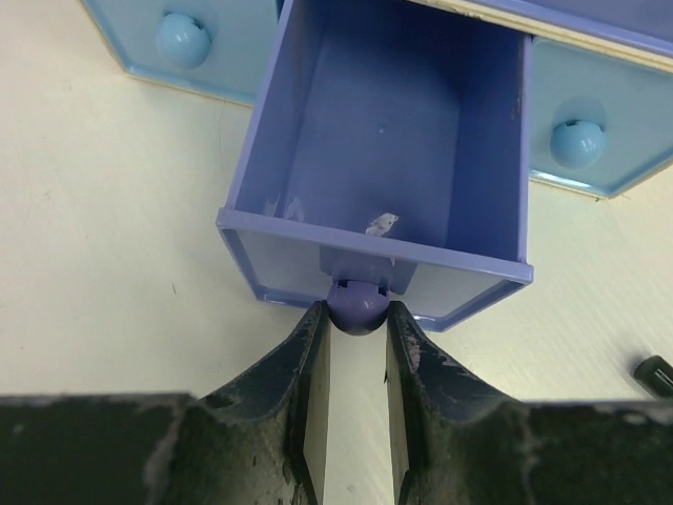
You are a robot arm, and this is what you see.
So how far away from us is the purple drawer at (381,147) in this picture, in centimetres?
About 18.9 cm
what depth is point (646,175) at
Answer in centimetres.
About 17.6 cm
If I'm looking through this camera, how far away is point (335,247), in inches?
About 4.3 in
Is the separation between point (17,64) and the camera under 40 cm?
Yes
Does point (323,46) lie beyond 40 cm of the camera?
No
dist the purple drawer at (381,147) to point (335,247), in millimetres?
About 93 mm
